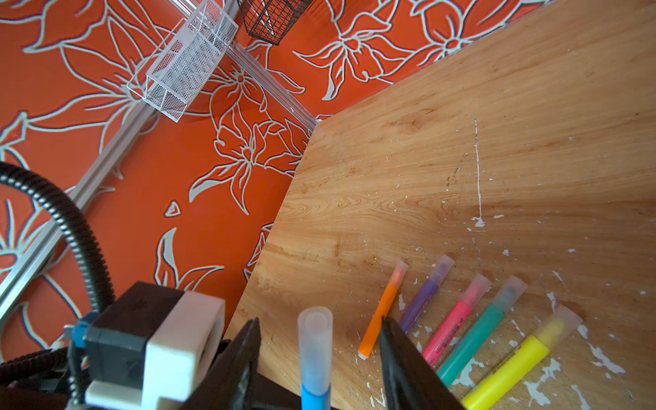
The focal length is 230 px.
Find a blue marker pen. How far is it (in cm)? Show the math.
Pixel: (319, 379)
Edge pixels: (299, 358), (331, 358)
Size in the image = 331 - 299 = 32 px
True size ≈ 1.4 cm
Depth = focal length × true size / size in the image = 230 × 1.4 / 32 = 10.1 cm
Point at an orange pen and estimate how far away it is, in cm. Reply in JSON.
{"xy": [386, 302], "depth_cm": 32.0}
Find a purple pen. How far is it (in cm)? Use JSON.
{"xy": [431, 285], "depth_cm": 28.6}
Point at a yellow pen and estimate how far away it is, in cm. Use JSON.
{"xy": [563, 320], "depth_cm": 19.4}
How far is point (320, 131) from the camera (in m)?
0.80
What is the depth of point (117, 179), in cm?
54.0
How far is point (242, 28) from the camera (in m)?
0.66
